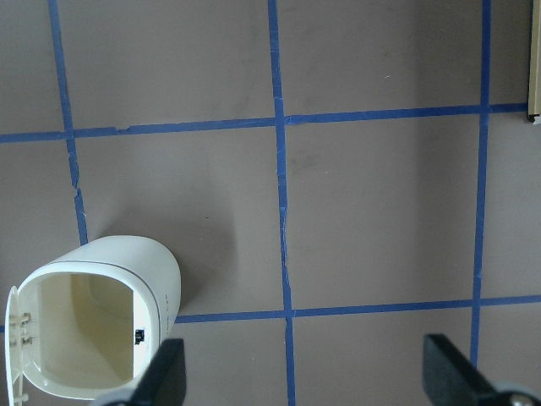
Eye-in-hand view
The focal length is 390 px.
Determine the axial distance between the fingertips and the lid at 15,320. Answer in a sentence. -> In the gripper's forward direction, the gap from the tips to the lid at 15,320 measures 177 mm.
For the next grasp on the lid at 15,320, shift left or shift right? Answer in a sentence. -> In this image, the lid at 15,320 sits on the gripper's left.
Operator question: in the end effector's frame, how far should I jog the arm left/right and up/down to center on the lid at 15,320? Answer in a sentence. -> The alignment correction needed for the lid at 15,320 in the gripper frame is 238 mm left and 61 mm down.
